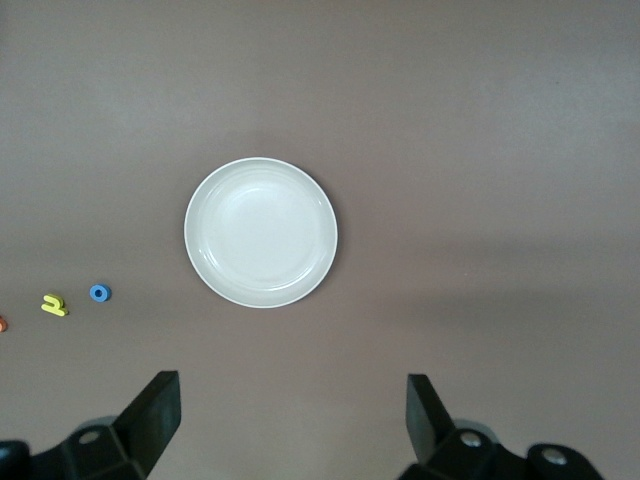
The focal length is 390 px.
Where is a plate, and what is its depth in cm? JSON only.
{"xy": [261, 227], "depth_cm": 52.1}
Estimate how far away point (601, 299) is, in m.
0.533
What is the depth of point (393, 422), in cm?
58.1
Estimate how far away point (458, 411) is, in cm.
57.4
